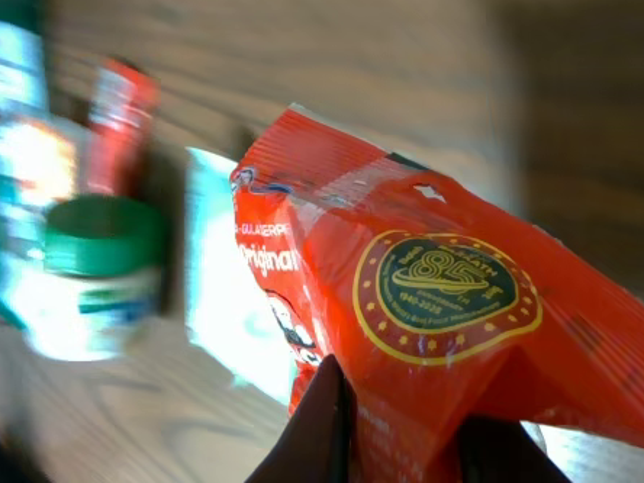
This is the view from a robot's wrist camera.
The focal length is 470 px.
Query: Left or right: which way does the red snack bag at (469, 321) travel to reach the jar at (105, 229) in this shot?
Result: Left
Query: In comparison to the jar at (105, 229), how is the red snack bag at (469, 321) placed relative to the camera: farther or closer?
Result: Closer
